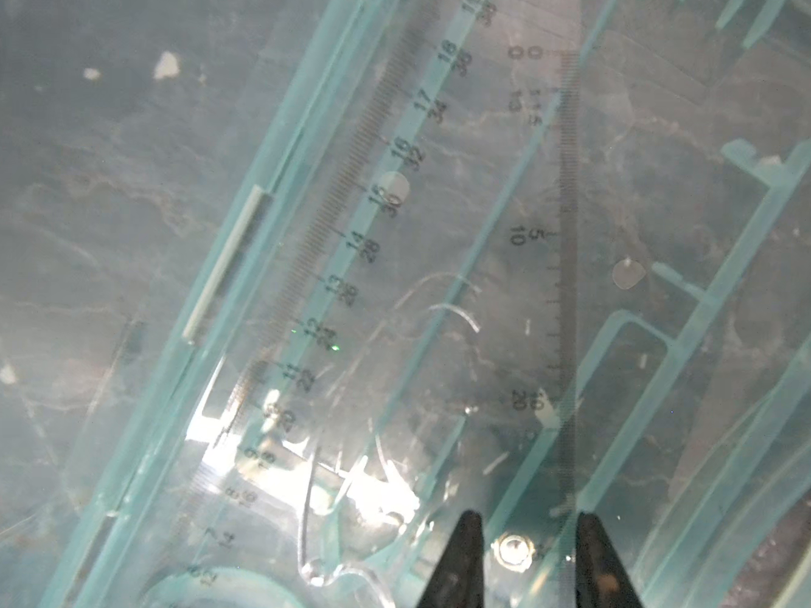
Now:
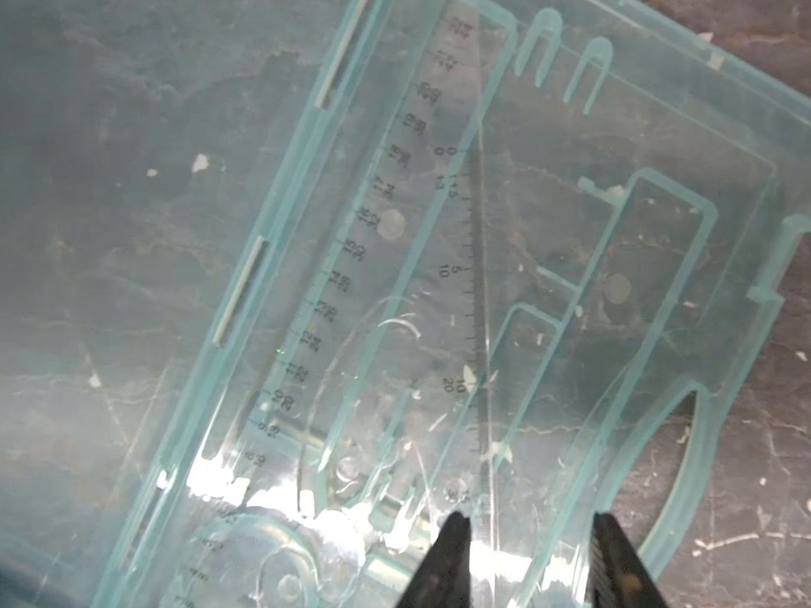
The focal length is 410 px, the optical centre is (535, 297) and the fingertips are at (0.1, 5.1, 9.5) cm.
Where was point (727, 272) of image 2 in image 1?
out of view
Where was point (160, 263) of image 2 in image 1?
[104, 212]
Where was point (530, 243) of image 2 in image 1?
[644, 228]
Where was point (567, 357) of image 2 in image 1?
[678, 387]
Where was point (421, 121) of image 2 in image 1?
[503, 32]
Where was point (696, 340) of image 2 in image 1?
out of view
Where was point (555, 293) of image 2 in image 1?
[672, 300]
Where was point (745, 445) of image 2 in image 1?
out of view
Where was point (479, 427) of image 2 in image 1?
[552, 472]
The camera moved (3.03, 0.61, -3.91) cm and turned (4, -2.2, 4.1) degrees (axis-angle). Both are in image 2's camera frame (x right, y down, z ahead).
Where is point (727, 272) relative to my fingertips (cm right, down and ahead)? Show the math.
Same point in image 1: out of view, so can't triangulate
Estimated depth: about 13.6 cm
Right of the camera = (x - centre x) * depth / focal length = (727 - 535) * 13.6 / 410 = 6.4 cm
Down from the camera = (y - centre y) * depth / focal length = (272 - 297) * 13.6 / 410 = -0.8 cm
Offset = (right, down, depth) - fingertips = (6.4, -0.8, 13.6) - (0.1, 5.1, 9.5) = (6.3, -5.9, 4.1) cm
Would closing now pinch that exact spot? no
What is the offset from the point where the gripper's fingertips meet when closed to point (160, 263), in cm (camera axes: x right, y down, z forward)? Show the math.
Same point in image 1: (104, 212)
Lens distortion: small
With the camera's turn undone = (104, 212) rotated by (-4, 2.2, -4.1) degrees = (136, 273)
Parallax in x = 136 - 160 = -24 px
Pixels from centre = 136 - 535 = -399 px
Depth = (focal length * move right - pixels from centre * move ahead) / parallax = (410 * 3.03 - (-399) * (-3.91)) / (-24) = (1242.3 - 1560.09) / (-24) = -317.79 / (-24) = 13.2 cm
Right of the camera = (x - centre x) * depth / focal length = (160 - 535) * 13.2 / 410 = -12.1 cm
Down from the camera = (y - centre y) * depth / focal length = (263 - 297) * 13.2 / 410 = -1.1 cm
Offset = (right, down, depth) - fingertips = (-12.1, -1.1, 13.2) - (0.1, 5.1, 9.5) = (-12.2, -6.2, 3.7) cm
Would closing now pinch that exact spot? no
